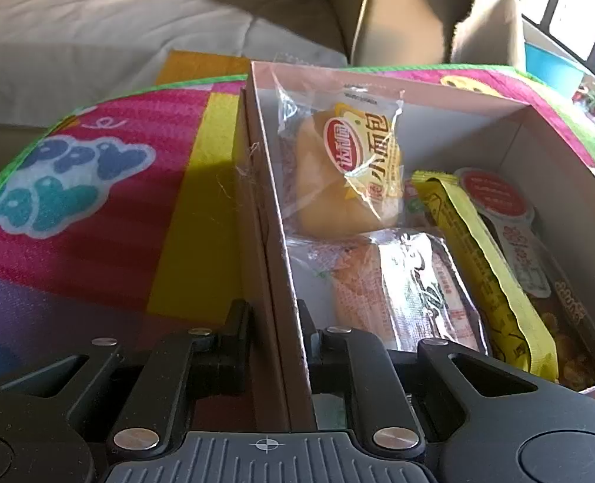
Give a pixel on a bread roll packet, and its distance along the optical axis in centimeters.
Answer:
(347, 164), 19.6 centimeters

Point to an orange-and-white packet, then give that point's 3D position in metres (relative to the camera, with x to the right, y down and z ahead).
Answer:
(400, 288), at (0.040, 0.019, 0.168)

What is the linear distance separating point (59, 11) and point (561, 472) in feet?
2.68

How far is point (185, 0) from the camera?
2.214 ft

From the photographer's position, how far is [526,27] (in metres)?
2.77

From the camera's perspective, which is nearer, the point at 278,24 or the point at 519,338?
the point at 519,338

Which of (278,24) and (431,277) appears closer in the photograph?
(431,277)

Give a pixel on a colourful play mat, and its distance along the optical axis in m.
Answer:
(88, 241), 0.192 m

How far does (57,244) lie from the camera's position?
18.6 centimetres

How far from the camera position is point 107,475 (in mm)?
53

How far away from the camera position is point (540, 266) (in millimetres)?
213

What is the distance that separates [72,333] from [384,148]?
0.16 meters

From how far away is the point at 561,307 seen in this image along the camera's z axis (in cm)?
19.8

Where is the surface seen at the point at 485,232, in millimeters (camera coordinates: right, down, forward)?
(93, -3, 203)

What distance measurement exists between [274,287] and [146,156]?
160 mm

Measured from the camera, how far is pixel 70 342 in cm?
15.7

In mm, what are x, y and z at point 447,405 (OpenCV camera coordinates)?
(28, 31, 75)

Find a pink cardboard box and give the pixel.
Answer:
[264,147]

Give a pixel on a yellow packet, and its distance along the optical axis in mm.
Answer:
(482, 264), 186 mm

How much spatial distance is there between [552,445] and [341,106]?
0.602 feet

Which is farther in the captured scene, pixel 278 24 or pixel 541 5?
pixel 541 5

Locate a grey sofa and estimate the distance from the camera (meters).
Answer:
[59, 12], 0.591 meters

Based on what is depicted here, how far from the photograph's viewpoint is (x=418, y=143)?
0.25 metres
